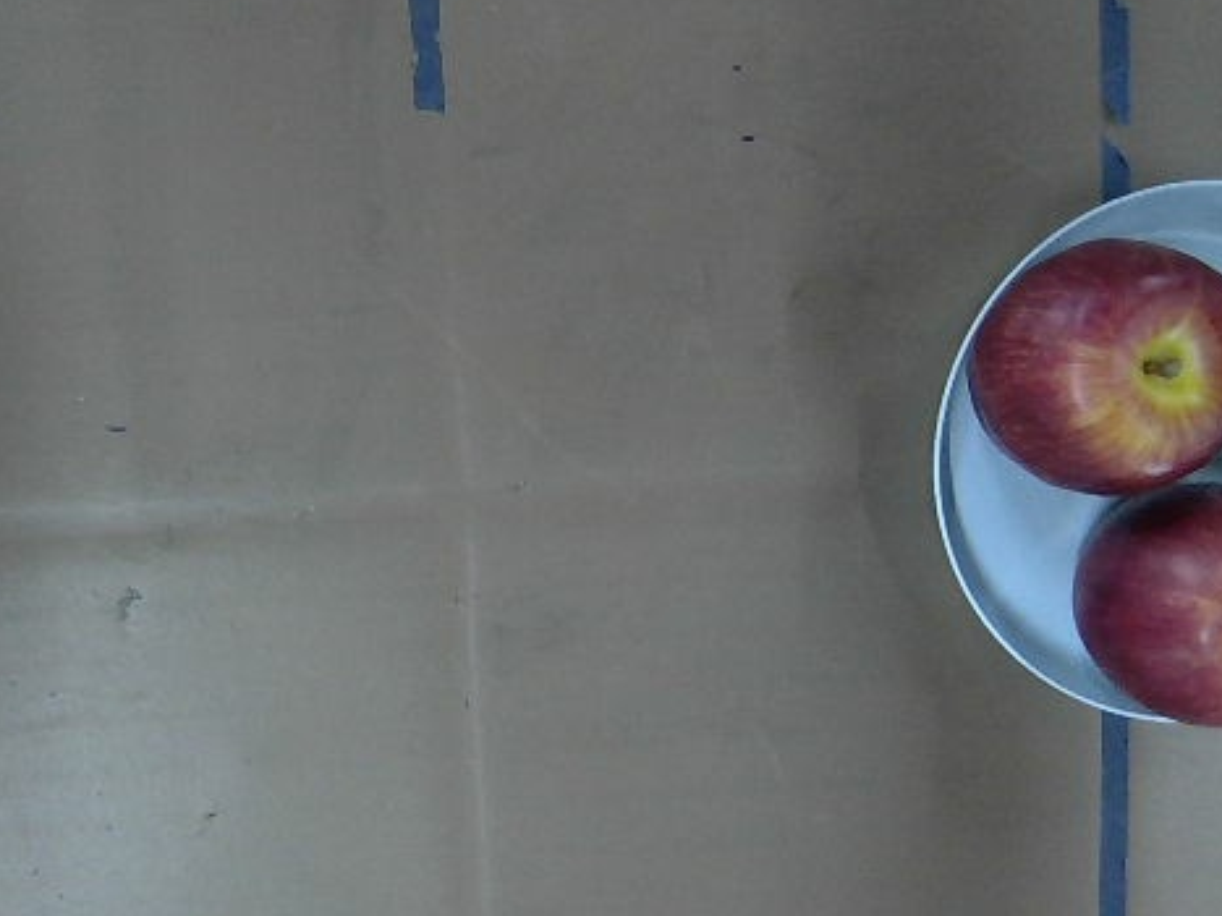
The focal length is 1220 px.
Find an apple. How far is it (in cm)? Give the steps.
Pixel: (1116, 354)
Edge pixels: (1095, 493), (1131, 242)
Apparent size = sqrt((1131 - 1095)**2 + (493 - 242)**2) = 254 px
True size ~ 7.6 cm
Depth = focal length * true size / apparent size = 1220 * 7.6 / 254 = 36.5 cm
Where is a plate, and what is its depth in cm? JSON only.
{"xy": [1011, 529], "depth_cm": 42.2}
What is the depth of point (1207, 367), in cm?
35.6
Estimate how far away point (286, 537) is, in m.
0.426
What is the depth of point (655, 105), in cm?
41.2
